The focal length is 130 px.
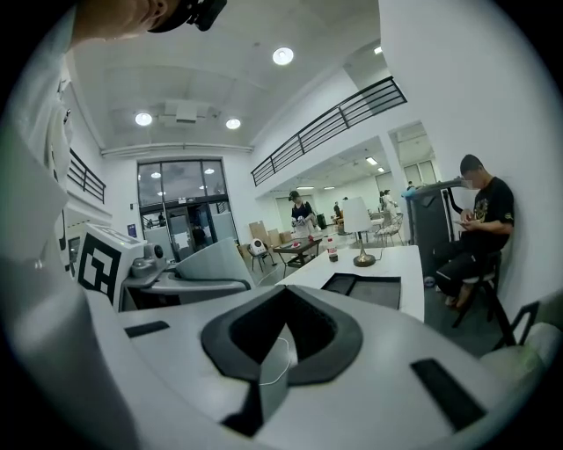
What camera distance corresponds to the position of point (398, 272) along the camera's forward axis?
1.564 ft

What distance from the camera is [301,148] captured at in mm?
3735

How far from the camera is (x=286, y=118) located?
12.809 ft

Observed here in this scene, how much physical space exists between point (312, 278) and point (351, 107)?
3.865 meters

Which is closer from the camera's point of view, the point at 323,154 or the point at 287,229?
the point at 323,154

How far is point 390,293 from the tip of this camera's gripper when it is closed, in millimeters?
509

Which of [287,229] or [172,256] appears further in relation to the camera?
[287,229]

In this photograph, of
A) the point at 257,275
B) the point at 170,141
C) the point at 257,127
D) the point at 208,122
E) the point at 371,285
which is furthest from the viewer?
the point at 257,127

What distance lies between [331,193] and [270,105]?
4746 millimetres

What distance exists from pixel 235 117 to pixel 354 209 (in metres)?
5.902

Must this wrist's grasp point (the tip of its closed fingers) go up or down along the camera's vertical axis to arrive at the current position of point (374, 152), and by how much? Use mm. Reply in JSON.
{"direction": "up", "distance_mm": 2274}

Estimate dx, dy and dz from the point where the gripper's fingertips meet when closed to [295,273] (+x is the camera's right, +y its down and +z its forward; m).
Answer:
(0.081, 0.279, 0.752)

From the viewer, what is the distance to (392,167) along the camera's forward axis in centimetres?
210.7

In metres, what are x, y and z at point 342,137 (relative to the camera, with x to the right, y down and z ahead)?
(1.400, -2.082, 2.709)

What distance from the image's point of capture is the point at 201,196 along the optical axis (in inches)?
188.16

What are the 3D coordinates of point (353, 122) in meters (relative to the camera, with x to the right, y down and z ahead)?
(1.650, -2.437, 2.515)

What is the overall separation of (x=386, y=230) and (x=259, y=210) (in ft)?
16.527

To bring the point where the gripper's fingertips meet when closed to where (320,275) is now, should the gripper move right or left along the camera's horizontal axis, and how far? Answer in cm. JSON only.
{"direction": "right", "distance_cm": 21.7}

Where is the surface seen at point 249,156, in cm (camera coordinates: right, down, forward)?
(-164.2, -319.9, 580.5)

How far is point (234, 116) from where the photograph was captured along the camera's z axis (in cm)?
413.7

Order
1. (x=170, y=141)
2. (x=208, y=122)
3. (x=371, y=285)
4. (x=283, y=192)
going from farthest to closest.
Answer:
1. (x=283, y=192)
2. (x=208, y=122)
3. (x=170, y=141)
4. (x=371, y=285)

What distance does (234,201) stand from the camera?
5286 millimetres

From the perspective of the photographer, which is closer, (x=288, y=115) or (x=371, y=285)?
(x=371, y=285)

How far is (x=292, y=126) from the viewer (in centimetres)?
378.1

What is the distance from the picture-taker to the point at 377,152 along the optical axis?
3.345m

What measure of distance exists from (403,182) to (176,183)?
6880mm

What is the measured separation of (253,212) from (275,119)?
3828mm
